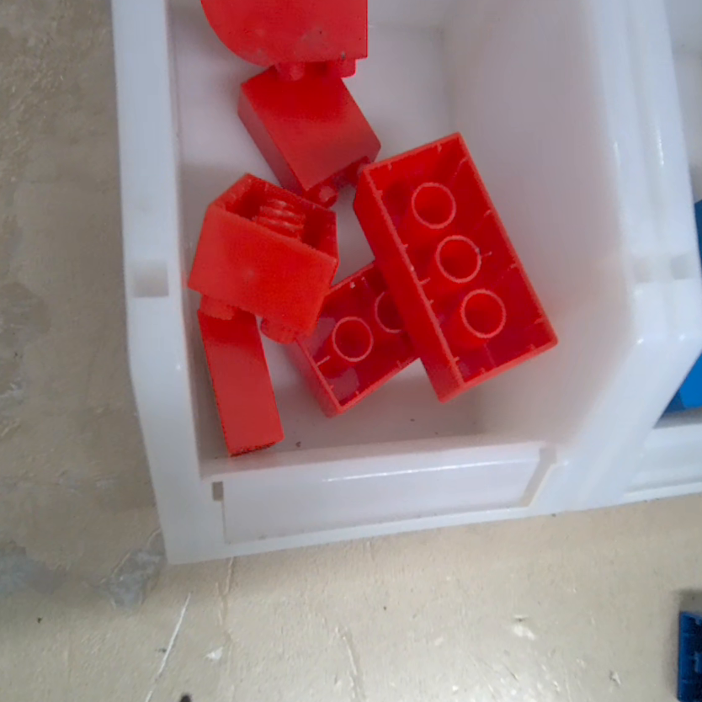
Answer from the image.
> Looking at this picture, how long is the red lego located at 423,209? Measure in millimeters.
Best guess, 63 mm.
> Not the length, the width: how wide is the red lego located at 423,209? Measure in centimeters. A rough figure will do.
About 4 cm.
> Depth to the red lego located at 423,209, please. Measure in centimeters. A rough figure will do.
I'd estimate 16 cm.
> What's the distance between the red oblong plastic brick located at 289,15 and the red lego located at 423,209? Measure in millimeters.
About 63 mm apart.
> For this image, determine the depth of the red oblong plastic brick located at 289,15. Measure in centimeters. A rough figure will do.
Somewhere near 16 cm.
